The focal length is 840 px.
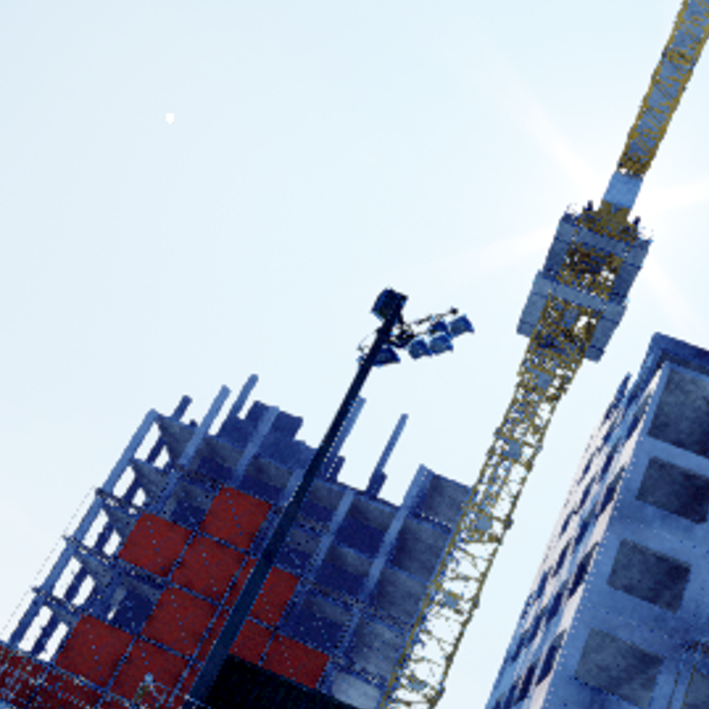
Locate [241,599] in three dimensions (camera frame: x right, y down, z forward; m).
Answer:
(-2.19, 4.80, 15.61)

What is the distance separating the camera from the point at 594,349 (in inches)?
2163

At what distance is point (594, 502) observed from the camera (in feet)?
131

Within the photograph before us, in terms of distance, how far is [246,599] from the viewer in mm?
15632

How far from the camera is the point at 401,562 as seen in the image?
6572cm

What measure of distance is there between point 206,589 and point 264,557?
39.6 m

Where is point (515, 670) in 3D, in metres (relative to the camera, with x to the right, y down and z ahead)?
(8.31, 16.38, 41.05)

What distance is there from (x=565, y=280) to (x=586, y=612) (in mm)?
26831

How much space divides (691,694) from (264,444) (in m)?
40.0

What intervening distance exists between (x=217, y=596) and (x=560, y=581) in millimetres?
23644

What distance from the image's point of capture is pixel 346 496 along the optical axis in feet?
195

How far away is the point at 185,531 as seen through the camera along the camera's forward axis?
2183 inches

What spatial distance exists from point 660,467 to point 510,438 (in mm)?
12413

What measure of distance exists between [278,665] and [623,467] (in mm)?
26069

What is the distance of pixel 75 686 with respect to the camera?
49171 millimetres

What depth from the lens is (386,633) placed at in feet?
181

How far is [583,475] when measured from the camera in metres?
51.6

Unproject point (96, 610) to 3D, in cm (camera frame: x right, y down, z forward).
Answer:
(-1741, 1741, 5401)
